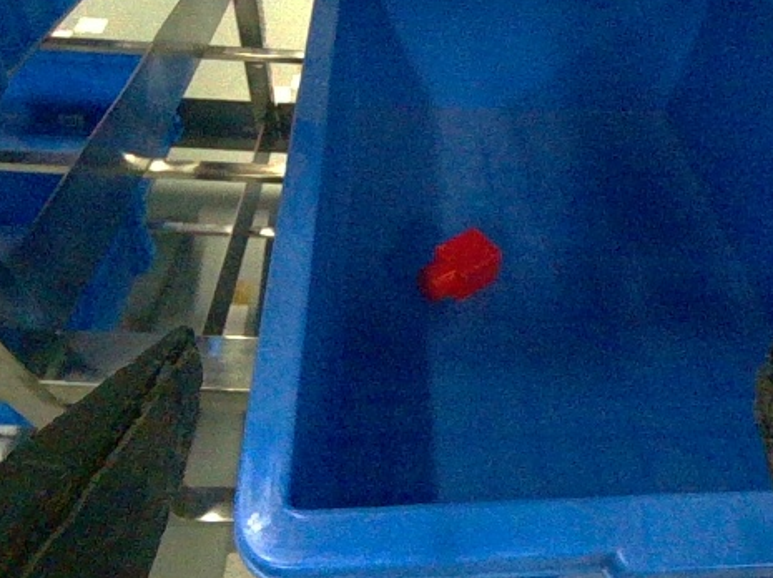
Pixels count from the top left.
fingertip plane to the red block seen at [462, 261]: 307mm
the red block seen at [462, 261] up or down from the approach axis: down
